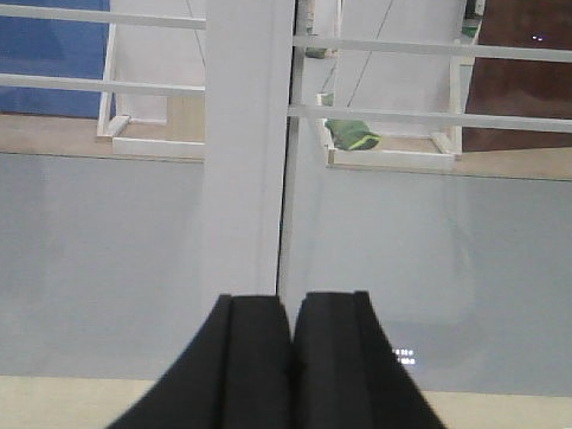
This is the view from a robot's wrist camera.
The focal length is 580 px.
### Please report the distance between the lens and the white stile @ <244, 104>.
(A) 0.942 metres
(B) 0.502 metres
B

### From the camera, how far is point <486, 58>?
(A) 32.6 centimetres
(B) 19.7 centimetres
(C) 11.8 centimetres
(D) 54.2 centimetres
D

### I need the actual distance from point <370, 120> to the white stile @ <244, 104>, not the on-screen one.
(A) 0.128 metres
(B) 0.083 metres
A

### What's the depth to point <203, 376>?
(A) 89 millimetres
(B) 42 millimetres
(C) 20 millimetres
A

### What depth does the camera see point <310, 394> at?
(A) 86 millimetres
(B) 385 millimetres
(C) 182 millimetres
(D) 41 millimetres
A

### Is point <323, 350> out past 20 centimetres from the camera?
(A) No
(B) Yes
A

